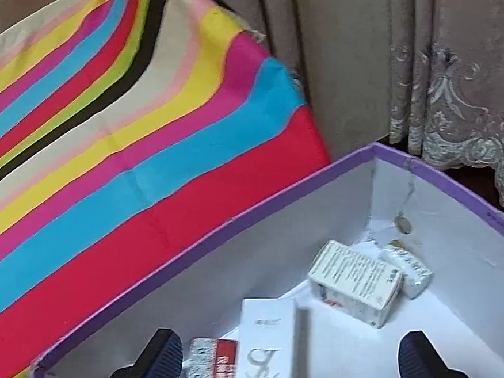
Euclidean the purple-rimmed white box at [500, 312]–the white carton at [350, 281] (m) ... 0.123
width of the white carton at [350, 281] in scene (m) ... 0.047
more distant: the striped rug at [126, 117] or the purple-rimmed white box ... striped rug
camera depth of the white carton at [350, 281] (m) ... 0.271
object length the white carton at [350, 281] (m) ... 0.071
